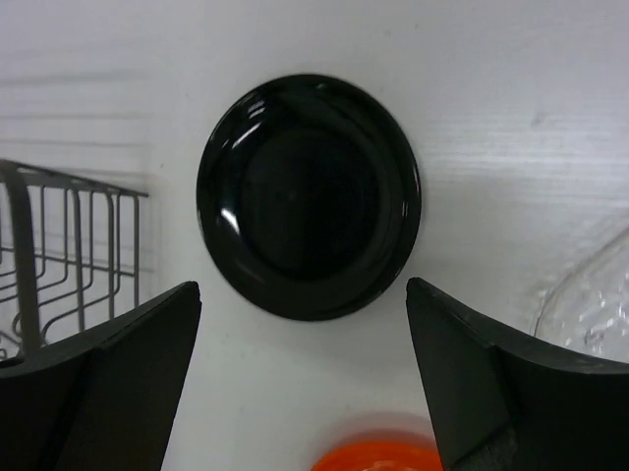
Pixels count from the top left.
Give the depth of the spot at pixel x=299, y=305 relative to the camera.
25.5 cm.
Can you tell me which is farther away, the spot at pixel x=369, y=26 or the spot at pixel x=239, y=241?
The spot at pixel x=239, y=241.
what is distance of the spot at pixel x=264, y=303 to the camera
26.3 cm.
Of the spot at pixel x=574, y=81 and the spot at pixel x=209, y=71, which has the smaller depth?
The spot at pixel x=574, y=81.
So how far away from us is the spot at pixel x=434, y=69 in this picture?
21.6 cm.
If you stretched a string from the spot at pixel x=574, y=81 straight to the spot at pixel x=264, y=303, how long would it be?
21.6 cm.
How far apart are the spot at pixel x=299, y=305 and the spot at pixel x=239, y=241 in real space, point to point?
6.1 cm.
